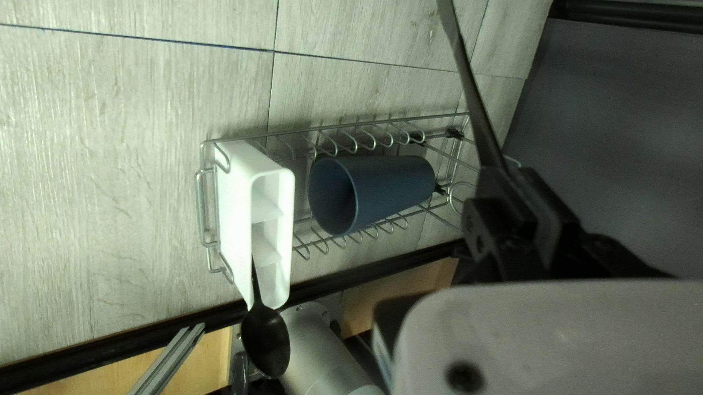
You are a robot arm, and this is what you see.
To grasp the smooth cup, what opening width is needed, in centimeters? ~7.7 centimetres.
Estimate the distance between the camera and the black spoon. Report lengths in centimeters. ~34.7 centimetres.
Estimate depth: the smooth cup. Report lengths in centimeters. ~42.0 centimetres.
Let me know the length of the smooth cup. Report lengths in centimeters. ~15.6 centimetres.
